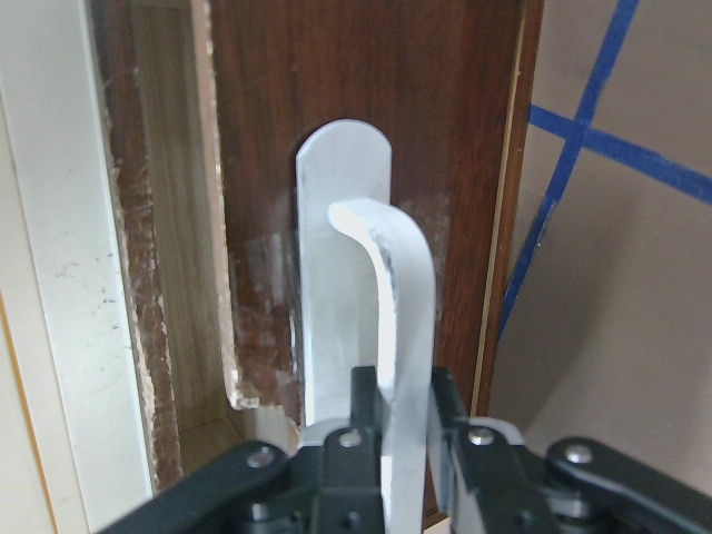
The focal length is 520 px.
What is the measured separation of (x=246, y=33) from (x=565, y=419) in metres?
0.259

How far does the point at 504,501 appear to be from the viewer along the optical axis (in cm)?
8.2

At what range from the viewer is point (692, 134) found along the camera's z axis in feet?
0.685

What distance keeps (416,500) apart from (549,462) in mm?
53

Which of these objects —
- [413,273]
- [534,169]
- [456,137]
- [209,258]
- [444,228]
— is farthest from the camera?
[534,169]

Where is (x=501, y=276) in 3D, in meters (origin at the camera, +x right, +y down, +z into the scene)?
(0.079, 0.006, 0.299)

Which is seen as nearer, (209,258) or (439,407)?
(439,407)

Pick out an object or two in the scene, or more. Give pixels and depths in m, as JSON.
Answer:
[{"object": "handle", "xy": [350, 279], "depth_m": 0.146}]

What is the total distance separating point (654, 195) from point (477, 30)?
10.6 cm

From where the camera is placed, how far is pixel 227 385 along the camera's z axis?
149 millimetres

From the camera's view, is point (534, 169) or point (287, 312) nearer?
point (287, 312)

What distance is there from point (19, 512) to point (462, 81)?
9.38 inches

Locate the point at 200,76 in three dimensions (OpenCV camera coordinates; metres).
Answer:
(-0.040, -0.046, 0.125)

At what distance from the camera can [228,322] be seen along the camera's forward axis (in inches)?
5.51

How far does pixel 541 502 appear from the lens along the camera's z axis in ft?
0.269

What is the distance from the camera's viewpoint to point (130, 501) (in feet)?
0.727

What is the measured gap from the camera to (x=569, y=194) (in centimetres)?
25.9

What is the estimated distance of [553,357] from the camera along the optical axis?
28.6 cm
